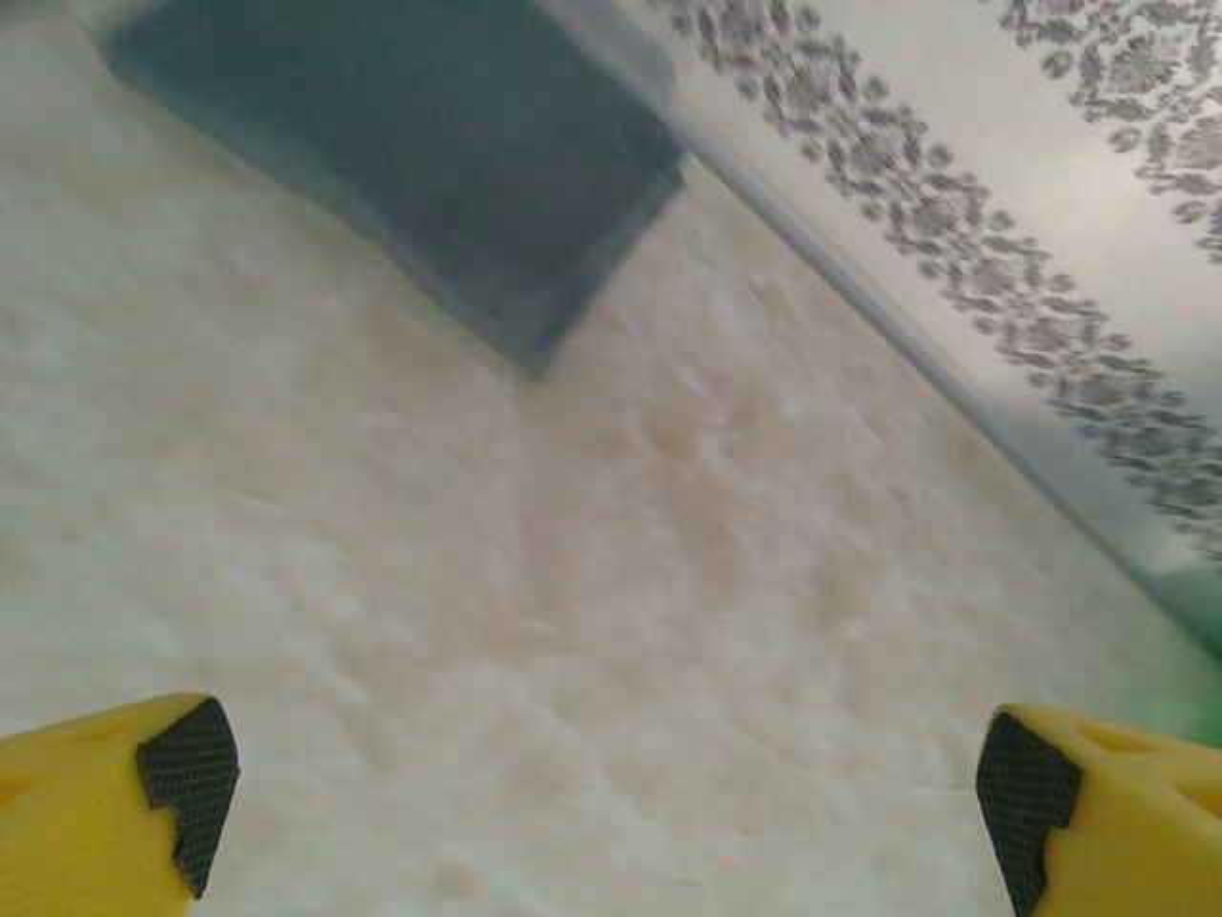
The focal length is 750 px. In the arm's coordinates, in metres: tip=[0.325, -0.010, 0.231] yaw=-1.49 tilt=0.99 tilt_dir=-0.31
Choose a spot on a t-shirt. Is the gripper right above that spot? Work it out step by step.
T-shirt: at (419, 134)
Spot straight below the gripper: (292, 780)
Error right in the image ≈ 0.006 m
Error up in the image ≈ 0.310 m
Image right, in the arm's axes = (cos(yaw), sin(yaw)) = (cos(-1.49), sin(-1.49)) = (0.081, -0.997)
Image up, in the arm's axes = (-sin(yaw), cos(yaw)) = (0.997, 0.081)
Move = error right * image right + error up * image up = 0.006 * (0.081, -0.997) + 0.310 * (0.997, 0.081) = (0.310, 0.019) m
Goal = tip + move = (0.325, -0.010) + (0.310, 0.019) = (0.635, 0.009) m
Distance to move = sqrt(0.310^2 + 0.019^2) = 0.311 m
Lined up (within 0.02 m)? 0.311 >= 0.02, so no
